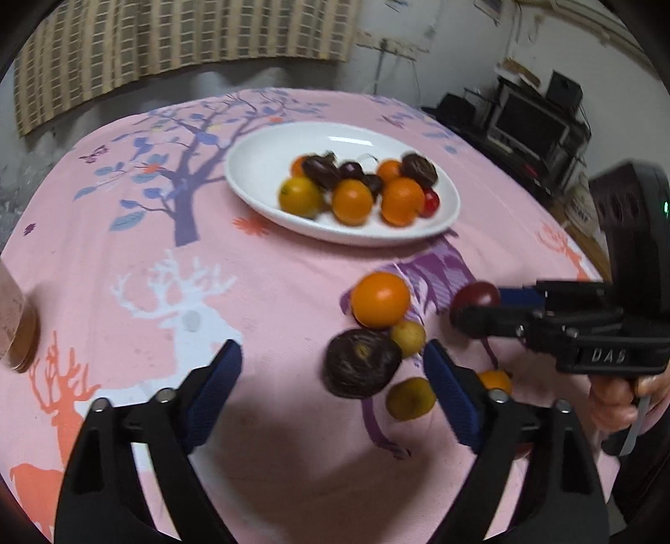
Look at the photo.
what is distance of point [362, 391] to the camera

Looks like 5.0 inches.

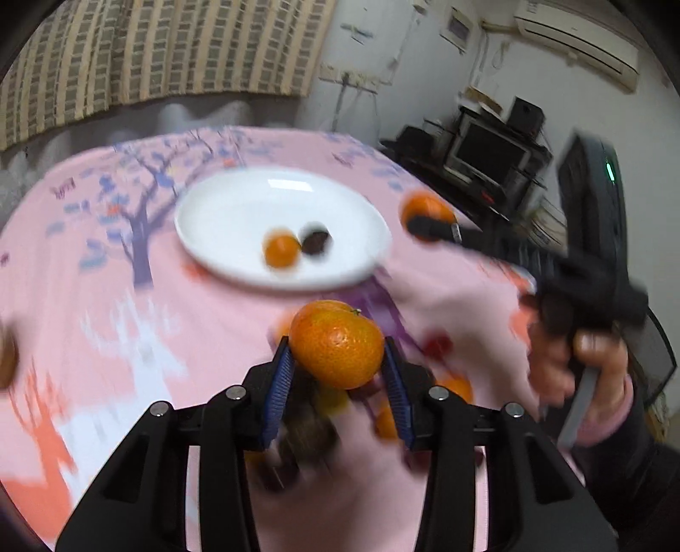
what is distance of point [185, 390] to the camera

Looks like 6.0 inches.

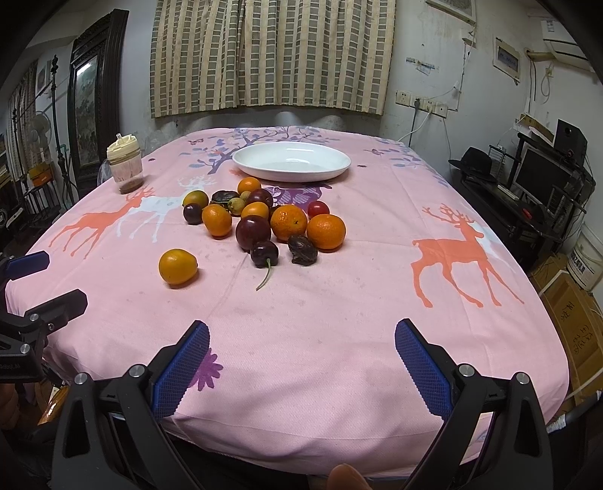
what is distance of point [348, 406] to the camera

Looks like 5.0 inches.

